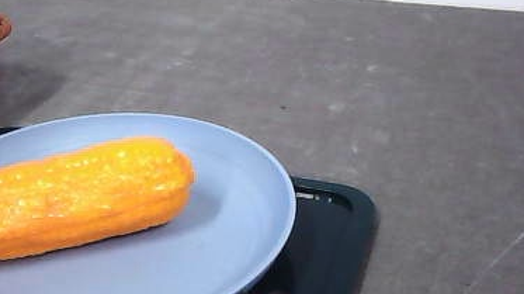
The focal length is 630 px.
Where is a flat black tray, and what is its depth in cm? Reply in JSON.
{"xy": [337, 231], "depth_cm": 34.3}
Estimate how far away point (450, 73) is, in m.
0.526
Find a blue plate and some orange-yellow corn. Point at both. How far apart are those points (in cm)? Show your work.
Blue plate: at (219, 246), depth ≈ 32.3 cm
Orange-yellow corn: at (51, 197), depth ≈ 30.0 cm
Offset in the image plane ≈ 8.3 cm
Depth offset = 32.3 − 30.0 = 2.3 cm
Distance = √(offset in the image plane² + depth offset²) = √(8.3² + 2.3²) = 8.6 cm
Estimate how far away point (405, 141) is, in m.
0.431
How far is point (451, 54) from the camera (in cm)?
56.2
